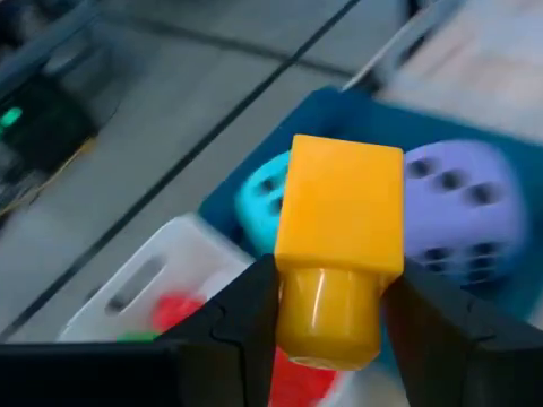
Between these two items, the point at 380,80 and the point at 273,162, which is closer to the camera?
the point at 273,162

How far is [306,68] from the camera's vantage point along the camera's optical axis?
2.112 meters

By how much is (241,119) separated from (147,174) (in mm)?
605

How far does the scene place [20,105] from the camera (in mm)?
2332

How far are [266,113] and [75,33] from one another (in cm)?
164.7

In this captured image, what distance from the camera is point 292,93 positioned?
201.4 centimetres

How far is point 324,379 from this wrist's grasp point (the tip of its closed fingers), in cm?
18.1

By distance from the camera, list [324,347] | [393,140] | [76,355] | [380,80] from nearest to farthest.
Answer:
[76,355], [324,347], [393,140], [380,80]

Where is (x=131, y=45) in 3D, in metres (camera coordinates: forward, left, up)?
(3.322, 1.224, 1.389)

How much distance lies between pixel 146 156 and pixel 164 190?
37.5 centimetres

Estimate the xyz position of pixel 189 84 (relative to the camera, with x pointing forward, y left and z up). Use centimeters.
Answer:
(253.2, 55.1, 80.7)

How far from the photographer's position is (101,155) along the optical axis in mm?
2411

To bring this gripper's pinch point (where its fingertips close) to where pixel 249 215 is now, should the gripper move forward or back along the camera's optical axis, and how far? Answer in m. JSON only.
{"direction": "forward", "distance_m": 0.172}

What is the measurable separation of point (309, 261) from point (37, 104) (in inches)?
109.63

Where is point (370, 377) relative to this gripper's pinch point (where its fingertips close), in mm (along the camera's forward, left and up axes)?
(148, -52, -105)

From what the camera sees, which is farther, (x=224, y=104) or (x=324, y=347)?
(x=224, y=104)

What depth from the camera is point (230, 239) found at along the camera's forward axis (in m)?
0.348

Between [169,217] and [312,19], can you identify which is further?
[312,19]

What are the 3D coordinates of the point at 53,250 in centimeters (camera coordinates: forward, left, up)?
(201.2, 114.5, -24.9)

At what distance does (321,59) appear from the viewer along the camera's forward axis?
210.7cm

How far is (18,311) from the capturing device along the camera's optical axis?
1.833 meters

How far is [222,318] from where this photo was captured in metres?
0.067

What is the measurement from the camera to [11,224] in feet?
7.650

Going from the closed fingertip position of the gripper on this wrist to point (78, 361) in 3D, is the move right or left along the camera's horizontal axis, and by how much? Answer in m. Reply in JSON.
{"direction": "left", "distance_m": 0.037}

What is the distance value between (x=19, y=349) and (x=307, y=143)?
0.263ft

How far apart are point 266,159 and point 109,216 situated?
185.4cm

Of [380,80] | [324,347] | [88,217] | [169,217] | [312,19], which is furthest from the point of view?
[312,19]
